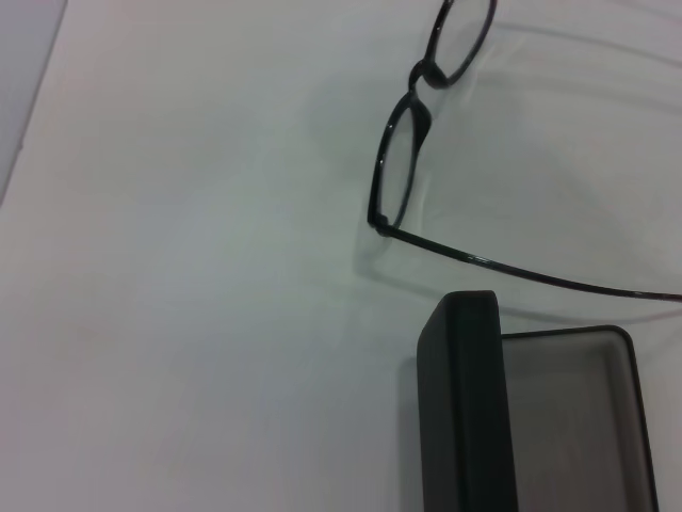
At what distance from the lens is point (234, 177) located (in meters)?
0.343

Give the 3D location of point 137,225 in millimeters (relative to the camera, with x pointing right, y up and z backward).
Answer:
(-105, 18, -350)

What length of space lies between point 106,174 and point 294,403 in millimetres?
172

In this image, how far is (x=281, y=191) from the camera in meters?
0.333

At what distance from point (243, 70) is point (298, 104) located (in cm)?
4.2

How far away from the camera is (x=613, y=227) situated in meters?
0.283

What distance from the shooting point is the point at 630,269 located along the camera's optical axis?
10.87 inches

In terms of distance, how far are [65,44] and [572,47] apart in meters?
0.293

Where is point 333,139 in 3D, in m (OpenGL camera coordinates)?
(0.000, 0.062, -0.335)

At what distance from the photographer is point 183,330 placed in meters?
0.324

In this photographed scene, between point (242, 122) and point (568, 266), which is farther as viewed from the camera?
point (242, 122)

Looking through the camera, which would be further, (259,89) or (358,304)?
(259,89)

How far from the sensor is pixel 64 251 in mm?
357

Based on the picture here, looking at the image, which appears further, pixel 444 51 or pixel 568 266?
pixel 444 51

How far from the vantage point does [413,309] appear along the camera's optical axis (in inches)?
11.64

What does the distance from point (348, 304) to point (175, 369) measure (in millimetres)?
92

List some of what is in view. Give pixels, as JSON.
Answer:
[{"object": "glasses", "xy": [426, 75]}, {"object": "case", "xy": [469, 405]}]

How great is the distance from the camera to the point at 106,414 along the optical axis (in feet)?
1.055
